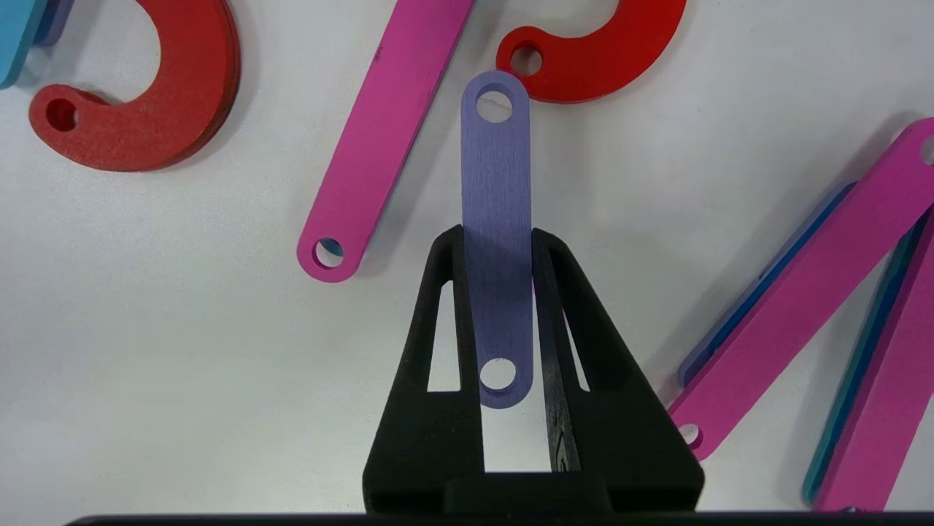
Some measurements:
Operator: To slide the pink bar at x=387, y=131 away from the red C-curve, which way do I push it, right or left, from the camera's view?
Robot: left
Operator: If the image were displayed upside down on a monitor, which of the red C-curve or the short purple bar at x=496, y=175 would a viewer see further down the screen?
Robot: the red C-curve
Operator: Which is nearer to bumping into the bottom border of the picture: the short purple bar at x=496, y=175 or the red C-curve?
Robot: the short purple bar
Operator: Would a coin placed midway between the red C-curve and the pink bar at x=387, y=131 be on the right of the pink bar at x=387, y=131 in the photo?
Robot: yes
